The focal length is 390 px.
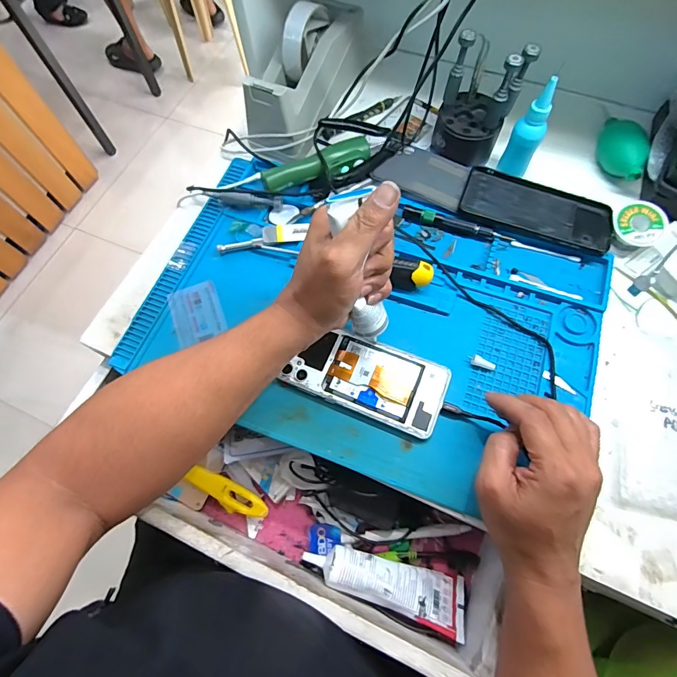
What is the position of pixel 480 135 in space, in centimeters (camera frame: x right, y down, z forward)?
(16.9, -24.2, 46.6)

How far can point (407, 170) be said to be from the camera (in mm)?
488

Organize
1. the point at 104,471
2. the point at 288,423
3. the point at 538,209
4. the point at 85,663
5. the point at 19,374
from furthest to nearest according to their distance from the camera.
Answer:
the point at 19,374 > the point at 538,209 > the point at 288,423 > the point at 104,471 > the point at 85,663

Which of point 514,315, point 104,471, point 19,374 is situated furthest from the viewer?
point 19,374

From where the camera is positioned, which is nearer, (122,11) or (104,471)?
(104,471)

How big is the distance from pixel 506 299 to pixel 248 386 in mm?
296

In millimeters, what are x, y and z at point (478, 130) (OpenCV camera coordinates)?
(166, -248, 465)

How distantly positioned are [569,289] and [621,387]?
116 mm

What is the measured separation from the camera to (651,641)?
0.624 m

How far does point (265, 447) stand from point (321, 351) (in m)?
0.138

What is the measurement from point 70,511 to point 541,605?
34.8 cm

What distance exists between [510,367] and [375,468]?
6.89 inches

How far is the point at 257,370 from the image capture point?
32.3cm

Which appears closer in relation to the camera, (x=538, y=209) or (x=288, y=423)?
(x=288, y=423)

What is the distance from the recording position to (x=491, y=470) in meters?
0.303

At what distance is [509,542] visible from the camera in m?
0.298

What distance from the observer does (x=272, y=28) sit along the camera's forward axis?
515 millimetres

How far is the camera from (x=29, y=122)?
4.080 ft

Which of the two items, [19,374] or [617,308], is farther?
[19,374]

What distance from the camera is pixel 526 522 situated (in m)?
0.285

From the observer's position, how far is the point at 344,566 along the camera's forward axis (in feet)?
1.277

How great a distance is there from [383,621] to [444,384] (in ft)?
0.745

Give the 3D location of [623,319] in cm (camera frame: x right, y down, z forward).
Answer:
(30.4, -2.0, 41.9)
